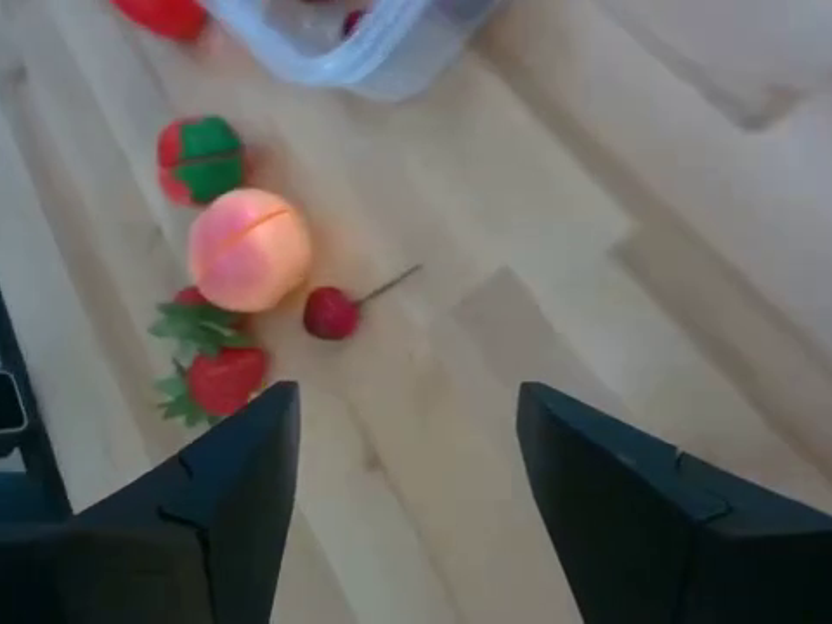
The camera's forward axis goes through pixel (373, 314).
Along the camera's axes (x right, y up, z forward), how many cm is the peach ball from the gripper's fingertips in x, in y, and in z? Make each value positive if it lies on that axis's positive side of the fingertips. (-5.9, 4.8, 11.7)
